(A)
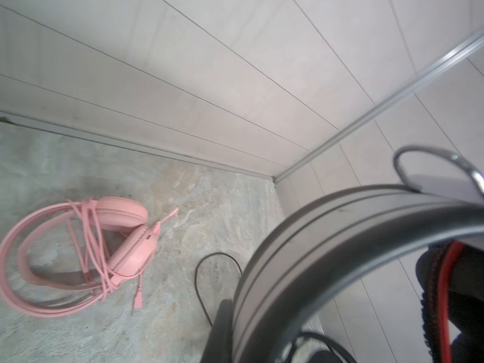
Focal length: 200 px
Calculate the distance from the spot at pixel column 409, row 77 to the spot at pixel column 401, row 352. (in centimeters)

79.0

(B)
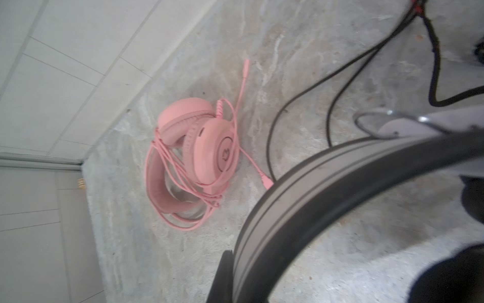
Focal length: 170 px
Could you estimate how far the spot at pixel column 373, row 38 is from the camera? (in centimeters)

25.4

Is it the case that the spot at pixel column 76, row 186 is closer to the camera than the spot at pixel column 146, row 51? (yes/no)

No.

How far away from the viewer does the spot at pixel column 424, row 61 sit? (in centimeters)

22.8

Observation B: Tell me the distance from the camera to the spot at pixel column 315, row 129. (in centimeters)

26.6

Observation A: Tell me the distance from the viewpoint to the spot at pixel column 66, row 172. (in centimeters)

41.7

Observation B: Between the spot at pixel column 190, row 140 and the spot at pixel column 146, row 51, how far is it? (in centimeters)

32.0

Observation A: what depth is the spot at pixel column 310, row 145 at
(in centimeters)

87.2

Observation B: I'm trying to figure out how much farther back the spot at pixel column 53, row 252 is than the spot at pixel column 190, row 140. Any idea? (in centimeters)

18.4

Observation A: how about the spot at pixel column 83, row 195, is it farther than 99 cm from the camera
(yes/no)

No.

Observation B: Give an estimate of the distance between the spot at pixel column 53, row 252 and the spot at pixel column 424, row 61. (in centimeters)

82.6

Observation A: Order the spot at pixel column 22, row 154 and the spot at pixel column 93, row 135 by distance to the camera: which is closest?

spot at pixel column 22, row 154

